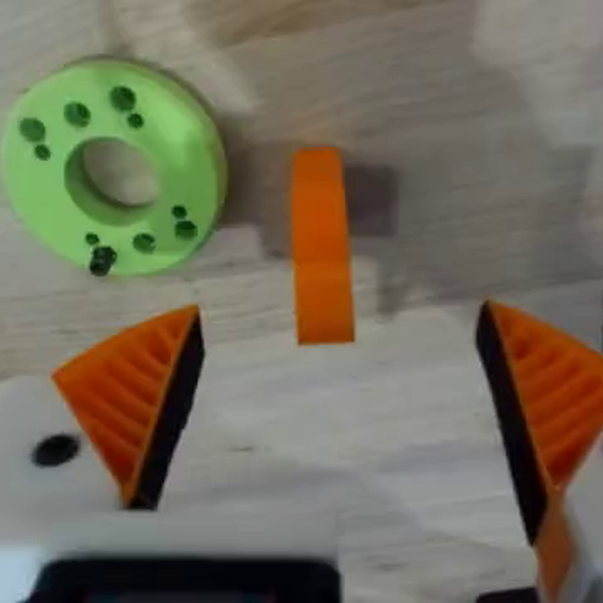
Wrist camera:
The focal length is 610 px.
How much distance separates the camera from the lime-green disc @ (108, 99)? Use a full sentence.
In camera coordinates, the lime-green disc @ (108, 99) has a depth of 232 millimetres.
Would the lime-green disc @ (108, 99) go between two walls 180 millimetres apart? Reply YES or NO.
YES
